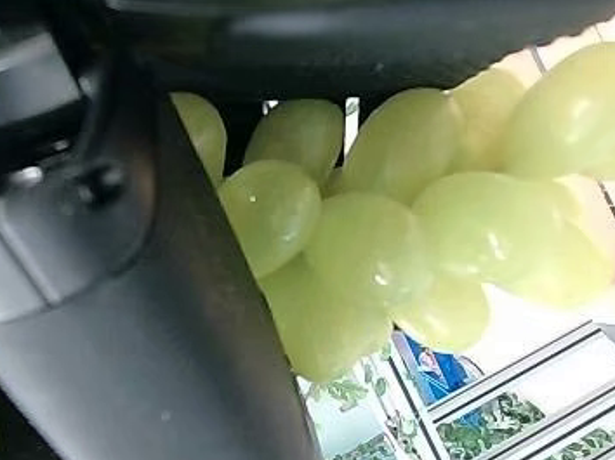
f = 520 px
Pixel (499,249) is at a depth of ten centimetres.
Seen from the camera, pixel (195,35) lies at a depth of seven centimetres.
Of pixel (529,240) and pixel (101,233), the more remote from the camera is pixel (529,240).
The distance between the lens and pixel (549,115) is eleven centimetres.
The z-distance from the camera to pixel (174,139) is seven centimetres.
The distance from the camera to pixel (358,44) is seven centimetres.
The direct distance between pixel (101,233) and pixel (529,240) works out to eight centimetres.
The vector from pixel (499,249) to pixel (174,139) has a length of seven centimetres.
